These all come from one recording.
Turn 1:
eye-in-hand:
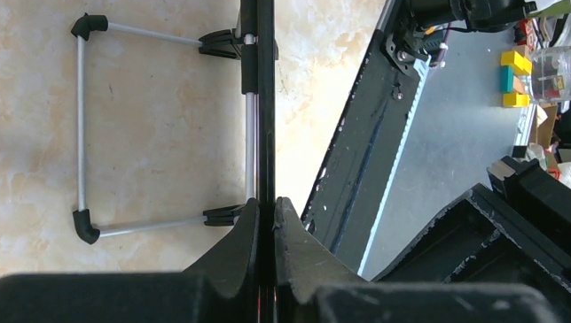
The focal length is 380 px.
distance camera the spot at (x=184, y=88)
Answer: Around 31.1 cm.
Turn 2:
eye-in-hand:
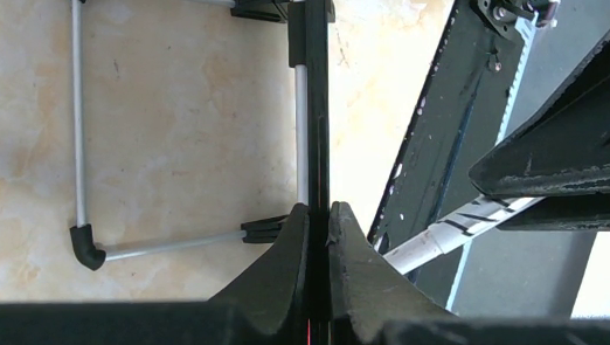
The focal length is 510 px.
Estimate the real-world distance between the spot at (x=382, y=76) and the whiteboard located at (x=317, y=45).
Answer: Around 29.3 cm.
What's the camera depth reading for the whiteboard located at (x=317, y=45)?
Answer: Around 12.8 cm.
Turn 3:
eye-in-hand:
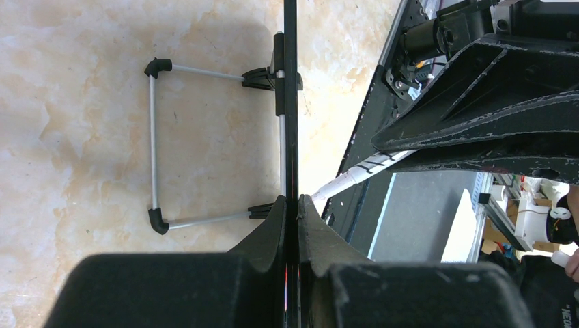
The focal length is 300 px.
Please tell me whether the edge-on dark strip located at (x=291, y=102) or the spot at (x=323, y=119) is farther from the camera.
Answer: The spot at (x=323, y=119).
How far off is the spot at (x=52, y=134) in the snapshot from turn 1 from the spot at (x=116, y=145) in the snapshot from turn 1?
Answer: Around 4.3 cm.
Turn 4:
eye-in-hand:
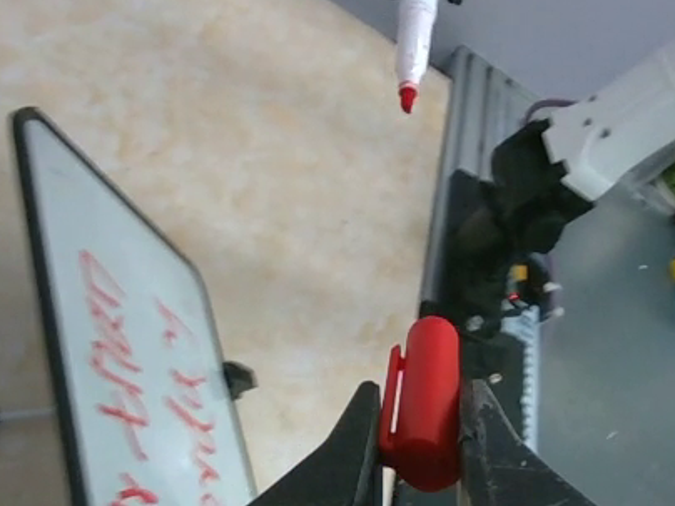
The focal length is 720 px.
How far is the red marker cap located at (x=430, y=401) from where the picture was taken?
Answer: Around 12.6 cm.
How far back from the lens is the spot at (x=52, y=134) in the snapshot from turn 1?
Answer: Around 24.7 cm.
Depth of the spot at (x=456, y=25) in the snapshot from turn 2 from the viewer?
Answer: Around 46.7 cm.
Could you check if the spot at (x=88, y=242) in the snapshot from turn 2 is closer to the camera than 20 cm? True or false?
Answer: False.
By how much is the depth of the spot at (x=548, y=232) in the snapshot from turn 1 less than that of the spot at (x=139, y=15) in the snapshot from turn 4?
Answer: 50.0 cm.
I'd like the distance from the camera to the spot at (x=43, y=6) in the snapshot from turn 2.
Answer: Around 25.7 cm.
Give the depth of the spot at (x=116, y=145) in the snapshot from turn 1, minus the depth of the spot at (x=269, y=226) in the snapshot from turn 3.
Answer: 17.5 cm.
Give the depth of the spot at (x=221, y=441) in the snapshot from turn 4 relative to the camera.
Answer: Around 41.5 cm.
